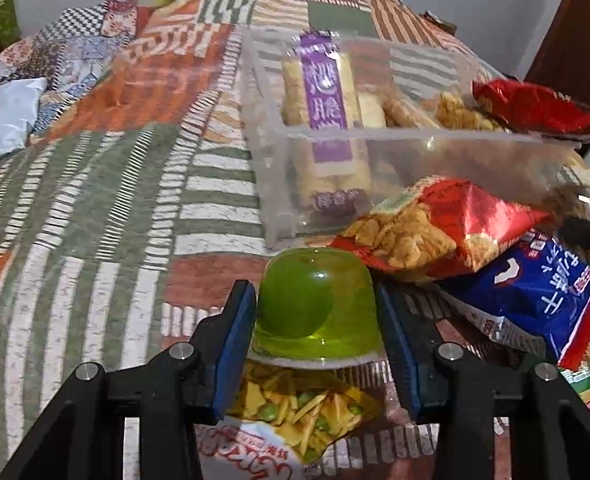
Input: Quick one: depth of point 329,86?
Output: ~181 millimeters
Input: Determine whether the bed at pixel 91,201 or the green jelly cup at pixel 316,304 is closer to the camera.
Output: The green jelly cup
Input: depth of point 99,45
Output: ~653 millimeters
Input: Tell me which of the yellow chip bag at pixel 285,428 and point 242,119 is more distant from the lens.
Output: Point 242,119
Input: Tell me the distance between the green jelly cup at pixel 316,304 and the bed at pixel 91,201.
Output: ~165 millimeters
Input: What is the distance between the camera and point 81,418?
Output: ~54 millimeters
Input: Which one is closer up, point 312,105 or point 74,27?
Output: Point 312,105
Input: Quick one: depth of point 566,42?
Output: ~1283 millimeters
